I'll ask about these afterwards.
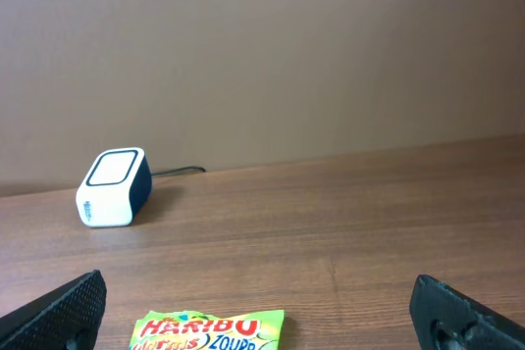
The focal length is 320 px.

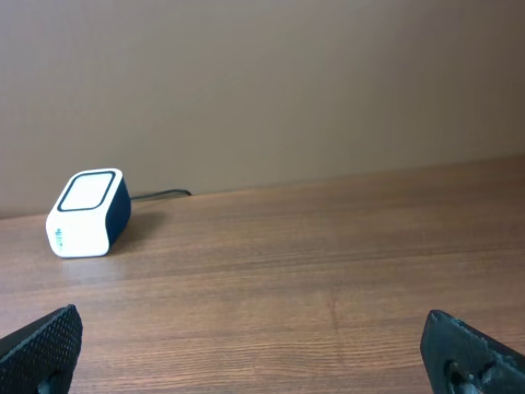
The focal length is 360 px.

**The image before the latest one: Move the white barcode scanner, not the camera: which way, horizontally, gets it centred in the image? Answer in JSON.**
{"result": "right"}

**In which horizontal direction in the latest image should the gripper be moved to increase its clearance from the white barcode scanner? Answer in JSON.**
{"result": "right"}

